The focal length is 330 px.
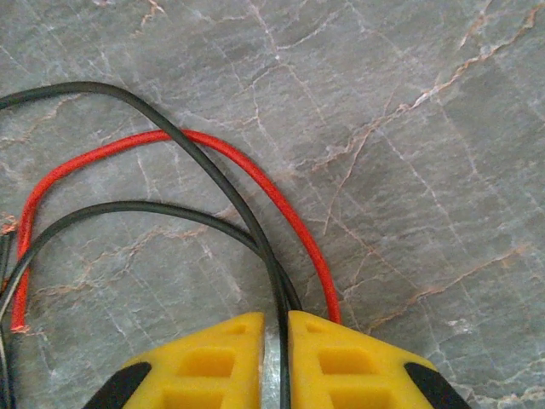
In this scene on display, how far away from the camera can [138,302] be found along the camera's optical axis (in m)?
0.111

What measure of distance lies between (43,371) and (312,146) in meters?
0.126

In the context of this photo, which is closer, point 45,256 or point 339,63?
point 339,63

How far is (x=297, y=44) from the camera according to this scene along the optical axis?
3.65 inches

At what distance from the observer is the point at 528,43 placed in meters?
0.083

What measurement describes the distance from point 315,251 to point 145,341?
0.067m

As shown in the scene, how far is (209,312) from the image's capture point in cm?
10.7

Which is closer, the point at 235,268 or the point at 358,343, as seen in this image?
the point at 358,343

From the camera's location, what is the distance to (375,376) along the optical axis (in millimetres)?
60

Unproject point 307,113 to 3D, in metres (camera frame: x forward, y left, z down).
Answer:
(0.094, -0.009, -0.025)

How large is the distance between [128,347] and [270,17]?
11.5cm

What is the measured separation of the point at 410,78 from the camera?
8.8cm

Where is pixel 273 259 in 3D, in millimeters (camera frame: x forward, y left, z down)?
(97, 1, 17)

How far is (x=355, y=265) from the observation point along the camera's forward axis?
0.097 m

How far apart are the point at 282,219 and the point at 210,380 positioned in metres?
0.050

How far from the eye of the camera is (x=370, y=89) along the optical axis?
91 mm

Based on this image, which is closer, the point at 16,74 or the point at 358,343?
the point at 358,343
